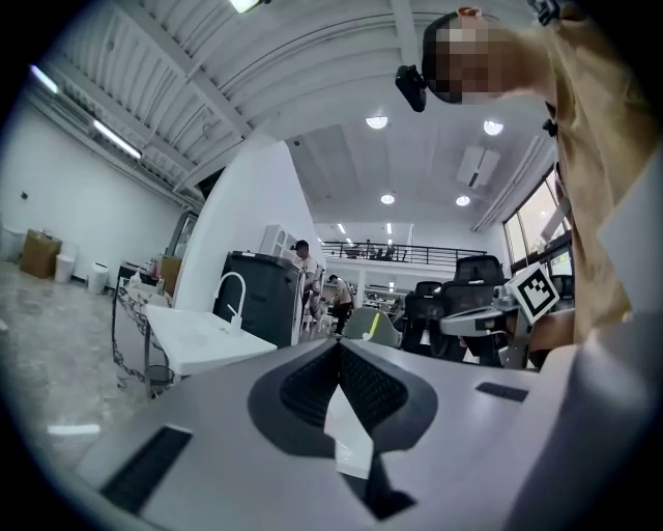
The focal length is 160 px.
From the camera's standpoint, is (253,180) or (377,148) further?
(377,148)

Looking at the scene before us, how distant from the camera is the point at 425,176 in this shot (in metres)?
4.656

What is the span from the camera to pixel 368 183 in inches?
223.45

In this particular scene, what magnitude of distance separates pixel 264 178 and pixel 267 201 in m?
0.391

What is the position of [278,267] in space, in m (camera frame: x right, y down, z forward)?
(-0.424, 0.024, 1.140)

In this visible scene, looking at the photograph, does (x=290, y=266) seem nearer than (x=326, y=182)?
Yes

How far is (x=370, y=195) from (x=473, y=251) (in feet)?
15.829

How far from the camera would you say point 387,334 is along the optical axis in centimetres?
106.4

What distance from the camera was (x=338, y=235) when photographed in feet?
26.556

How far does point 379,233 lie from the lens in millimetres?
7171

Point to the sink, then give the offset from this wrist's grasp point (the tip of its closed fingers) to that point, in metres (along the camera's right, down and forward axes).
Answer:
(202,337), offset (-0.671, 0.318, 0.495)

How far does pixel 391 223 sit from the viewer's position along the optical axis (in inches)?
255.66

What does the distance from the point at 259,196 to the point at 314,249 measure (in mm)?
2118

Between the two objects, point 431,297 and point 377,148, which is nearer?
point 431,297

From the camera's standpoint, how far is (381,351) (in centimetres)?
8.8

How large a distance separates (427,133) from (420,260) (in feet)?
14.794

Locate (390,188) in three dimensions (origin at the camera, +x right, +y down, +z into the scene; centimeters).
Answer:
(219.2, -298.2, 561.3)

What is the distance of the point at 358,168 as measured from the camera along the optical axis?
5.181 m
